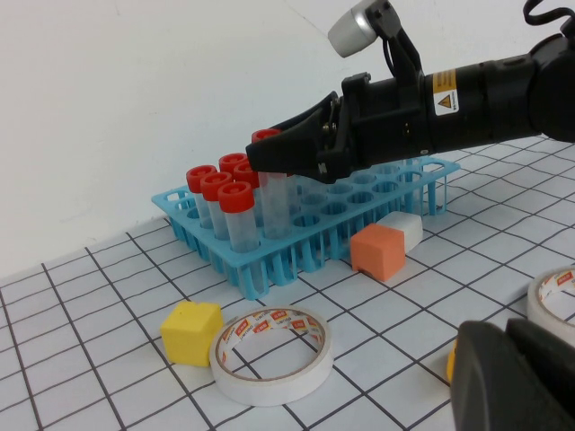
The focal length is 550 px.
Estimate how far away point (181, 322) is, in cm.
41.9
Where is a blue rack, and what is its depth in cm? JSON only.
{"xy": [354, 202], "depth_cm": 55.3}
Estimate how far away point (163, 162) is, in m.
0.68
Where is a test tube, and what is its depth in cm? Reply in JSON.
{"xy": [210, 183], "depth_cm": 47.4}
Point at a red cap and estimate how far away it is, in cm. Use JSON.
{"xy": [236, 195], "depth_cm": 44.5}
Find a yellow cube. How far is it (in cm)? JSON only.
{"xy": [189, 331], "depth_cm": 40.9}
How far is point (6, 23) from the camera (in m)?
0.54
